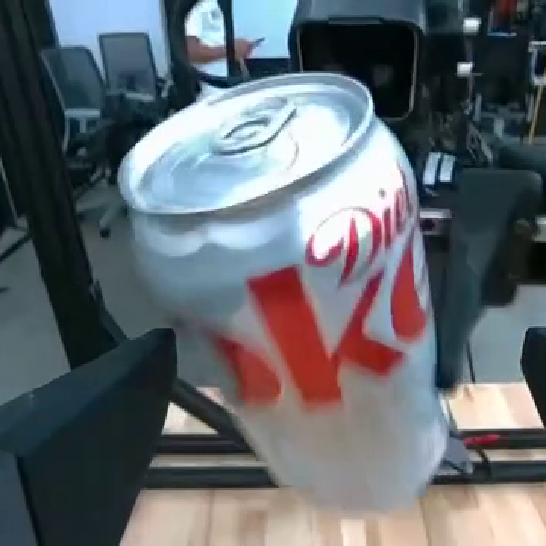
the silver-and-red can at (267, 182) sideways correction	1.9 centimetres to the left.
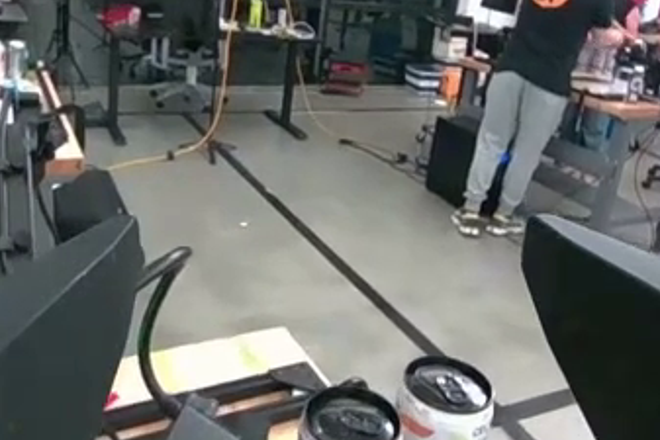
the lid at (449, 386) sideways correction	8.8 centimetres to the right.
